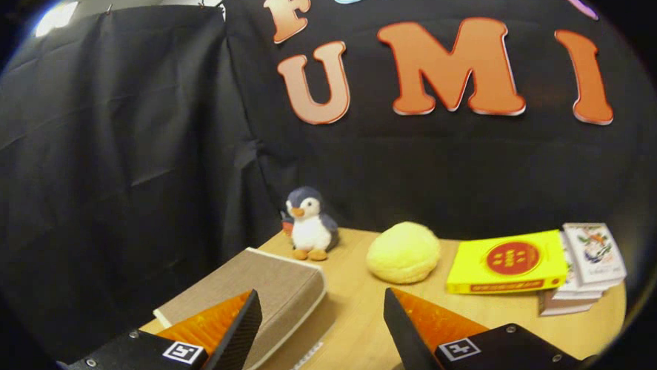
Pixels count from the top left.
[request] Using depth, how far is point x=464, y=276 from point x=309, y=65? In cm, please.
[reply] 85.3 cm.
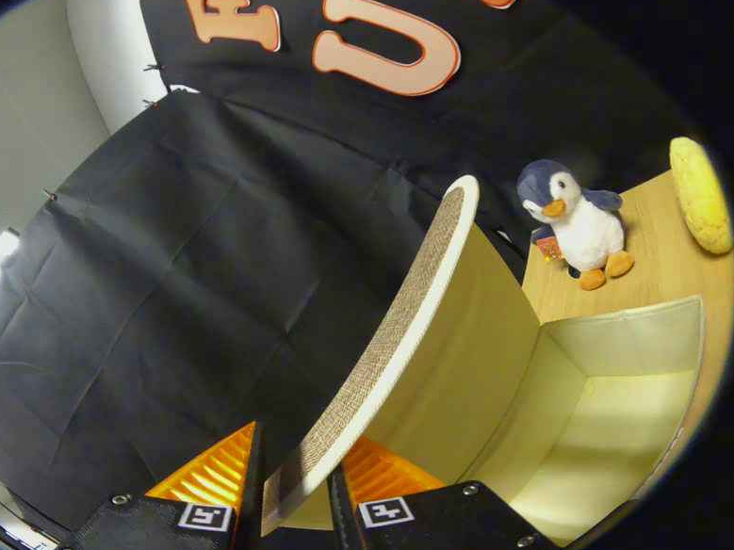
[request] Using depth, how far is point x=423, y=97 from point x=203, y=266? In cm, please.
[reply] 75.7 cm.
